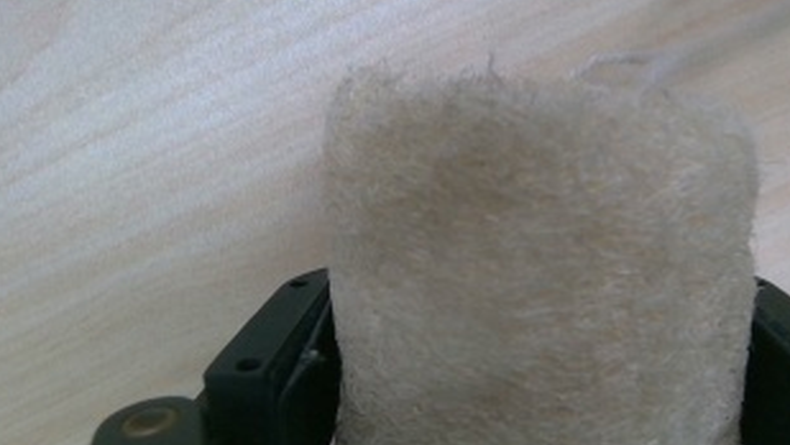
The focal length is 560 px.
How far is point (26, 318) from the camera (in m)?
0.12
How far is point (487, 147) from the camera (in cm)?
6.3
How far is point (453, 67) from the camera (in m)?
0.12
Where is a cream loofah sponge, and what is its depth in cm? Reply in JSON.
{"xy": [540, 205], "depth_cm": 6.3}
